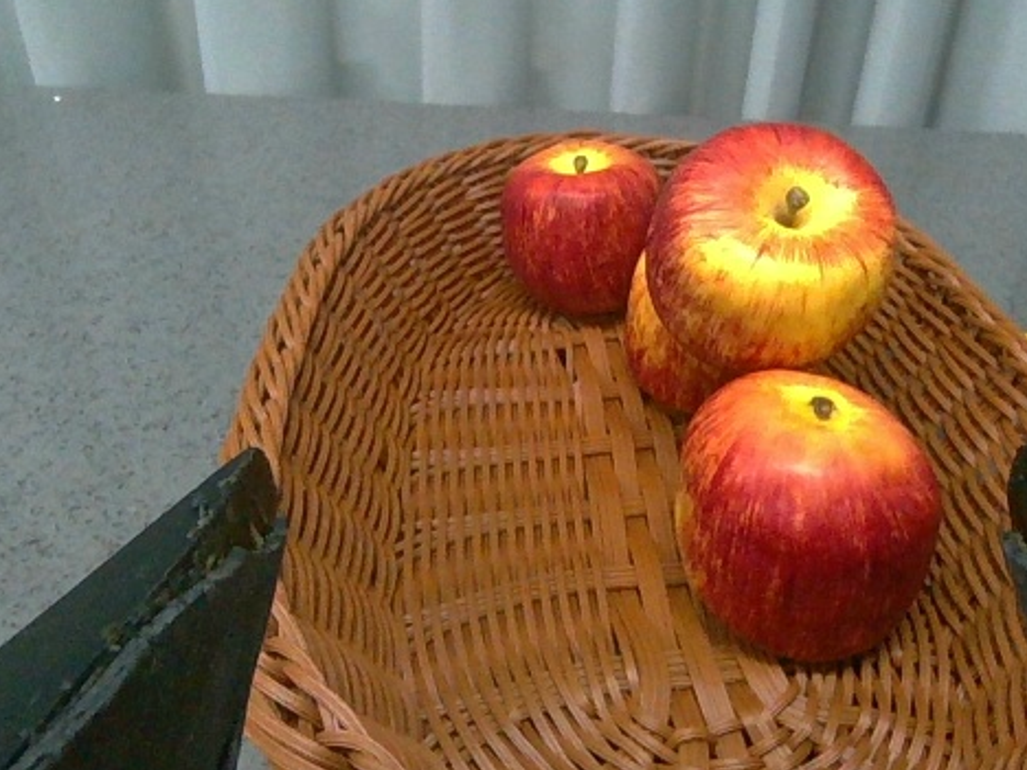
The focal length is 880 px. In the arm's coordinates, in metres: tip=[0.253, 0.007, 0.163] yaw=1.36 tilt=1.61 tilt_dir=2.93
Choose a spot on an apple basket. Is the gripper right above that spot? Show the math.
Apple basket: at (418, 461)
Where the gripper would land: below the picture
Offset right in the picture ≈ -0.049 m
Offset up in the picture ≈ 0.155 m
Picture right, in the arm's axes = (cos(yaw), sin(yaw)) = (cos(1.36), sin(1.36)) = (0.209, 0.978)
Picture up, in the arm's axes = (-sin(yaw), cos(yaw)) = (-0.978, 0.209)
Move = offset right × picture right + offset up × picture up = -0.049 × (0.209, 0.978) + 0.155 × (-0.978, 0.209) = (-0.162, -0.016) m
New position = tip + move = (0.253, 0.007) + (-0.162, -0.016) = (0.091, -0.009) m
Distance to move = √((-0.162)² + (-0.016)²) = 0.163 m
Lined up (within 0.02 m)? 0.163 ≥ 0.02, so no
